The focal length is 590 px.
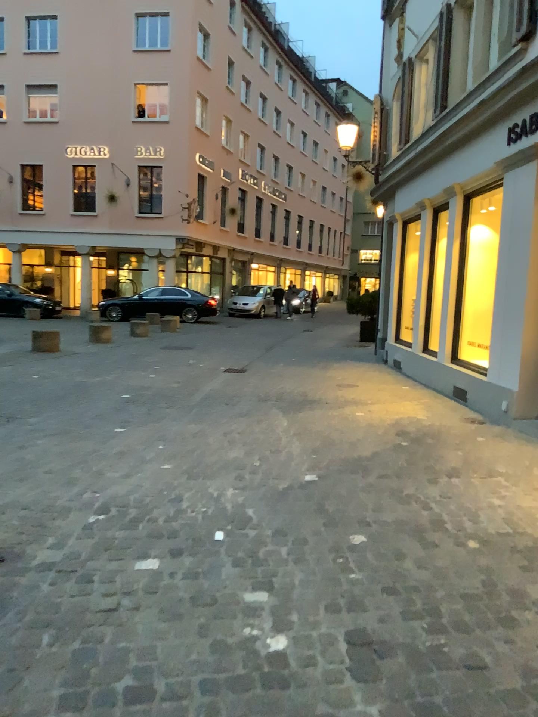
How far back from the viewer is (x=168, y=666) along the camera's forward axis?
2014 mm

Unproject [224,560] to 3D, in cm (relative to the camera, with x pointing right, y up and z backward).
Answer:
(-21, -100, -281)

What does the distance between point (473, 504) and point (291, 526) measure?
1187mm

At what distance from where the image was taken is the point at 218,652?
2102 mm

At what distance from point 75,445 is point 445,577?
3101 millimetres

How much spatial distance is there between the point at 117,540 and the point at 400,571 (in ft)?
4.59

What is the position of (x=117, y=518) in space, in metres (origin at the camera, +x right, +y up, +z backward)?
(-0.83, -0.93, -3.29)

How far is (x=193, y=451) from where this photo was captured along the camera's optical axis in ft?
15.4

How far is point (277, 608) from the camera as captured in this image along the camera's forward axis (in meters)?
2.40

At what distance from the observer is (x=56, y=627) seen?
7.28 ft

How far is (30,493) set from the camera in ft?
12.0

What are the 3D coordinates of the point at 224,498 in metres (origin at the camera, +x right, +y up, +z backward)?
(-0.27, -0.92, -3.66)

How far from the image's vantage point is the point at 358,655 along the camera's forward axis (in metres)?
2.10

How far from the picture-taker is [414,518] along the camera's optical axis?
338 cm

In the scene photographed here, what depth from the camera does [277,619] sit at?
232cm

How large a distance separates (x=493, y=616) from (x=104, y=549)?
5.85 ft
